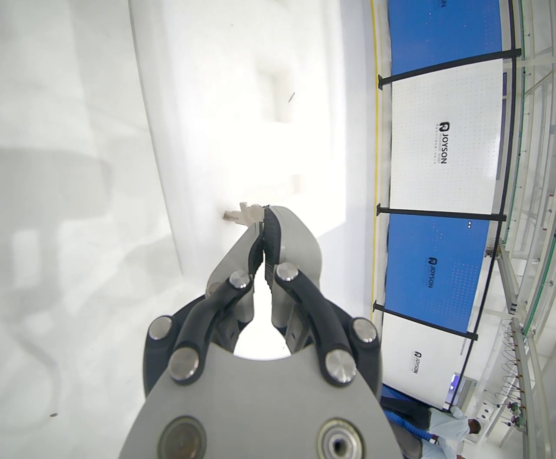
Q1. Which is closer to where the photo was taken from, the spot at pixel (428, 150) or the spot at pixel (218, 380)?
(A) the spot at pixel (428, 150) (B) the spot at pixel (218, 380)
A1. (B)

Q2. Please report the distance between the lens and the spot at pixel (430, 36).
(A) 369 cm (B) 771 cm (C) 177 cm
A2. (C)

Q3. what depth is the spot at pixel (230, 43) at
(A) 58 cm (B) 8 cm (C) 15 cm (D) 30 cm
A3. (C)

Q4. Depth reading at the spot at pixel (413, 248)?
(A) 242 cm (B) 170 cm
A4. (A)

